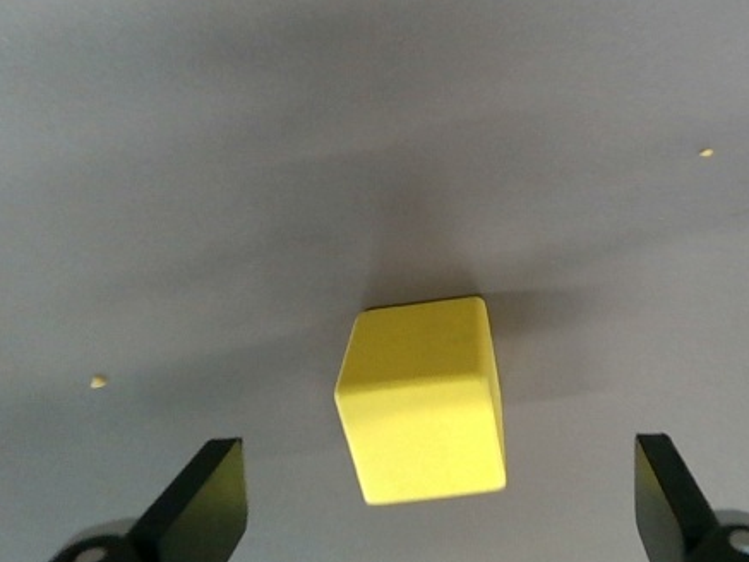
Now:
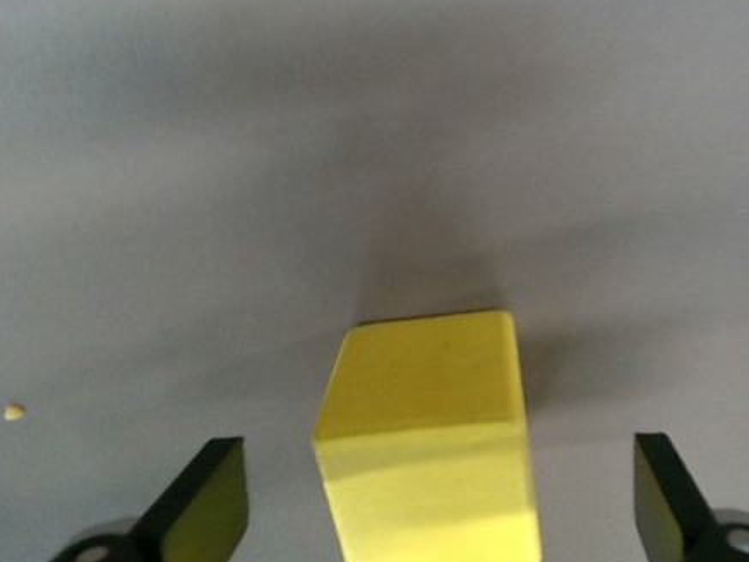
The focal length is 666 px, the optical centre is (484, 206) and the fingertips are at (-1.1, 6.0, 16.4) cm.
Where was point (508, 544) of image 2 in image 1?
[481, 470]
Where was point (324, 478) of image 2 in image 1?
[344, 422]
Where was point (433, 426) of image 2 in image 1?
[424, 384]
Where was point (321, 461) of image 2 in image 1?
[341, 410]
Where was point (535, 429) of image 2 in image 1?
[506, 388]
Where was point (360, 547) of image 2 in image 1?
[371, 474]
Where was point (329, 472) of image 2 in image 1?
[347, 418]
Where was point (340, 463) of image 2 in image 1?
[355, 412]
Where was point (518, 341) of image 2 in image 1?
[489, 320]
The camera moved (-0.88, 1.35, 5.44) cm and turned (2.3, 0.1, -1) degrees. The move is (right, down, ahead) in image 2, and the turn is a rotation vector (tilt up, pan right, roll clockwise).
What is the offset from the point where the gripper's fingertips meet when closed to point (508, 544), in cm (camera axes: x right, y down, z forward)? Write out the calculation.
Same point in image 1: (481, 470)
Lens distortion: small
Without the rotation = (481, 470) rotated by (-2.3, -0.1, 1) degrees = (475, 501)
Shift in y = 501 − 544 = -43 px
Pixels from centre = 501 − 206 = 295 px
Depth = (focal length × move down − pixels from centre × move ahead) / shift = (666 × 1.35 − 295 × 5.44) / (-43) = (899.1 − 1604.8) / (-43) = -705.7 / (-43) = 16.4 cm
Right of the camera = (x − centre x) × depth / focal length = (508 − 484) × 16.4 / 666 = 0.6 cm
Down from the camera = (y − centre y) × depth / focal length = (544 − 206) × 16.4 / 666 = 8.3 cm
Offset = (right, down, depth) − fingertips = (0.6, 8.3, 16.4) − (-1.1, 6.0, 16.4) = (1.7, 2.3, 0.0) cm
Between the fingers? no
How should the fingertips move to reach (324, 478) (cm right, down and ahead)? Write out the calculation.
Same point in image 1: (344, 422)
Lens distortion: small
Without the rotation = (344, 422) rotated by (-2.3, -0.1, 1) degrees = (337, 450)
Shift in y = 450 − 478 = -28 px
Pixels from centre = 450 − 206 = 244 px
Depth = (focal length × move down − pixels from centre × move ahead) / shift = (666 × 1.35 − 244 × 5.44) / (-28) = (899.1 − 1327.36) / (-28) = -428.26 / (-28) = 15.3 cm
Right of the camera = (x − centre x) × depth / focal length = (324 − 484) × 15.3 / 666 = -3.7 cm
Down from the camera = (y − centre y) × depth / focal length = (478 − 206) × 15.3 / 666 = 6.2 cm
Offset = (right, down, depth) − fingertips = (-3.7, 6.2, 15.3) − (-1.1, 6.0, 16.4) = (-2.6, 0.2, -1.1) cm
Between the fingers? maybe
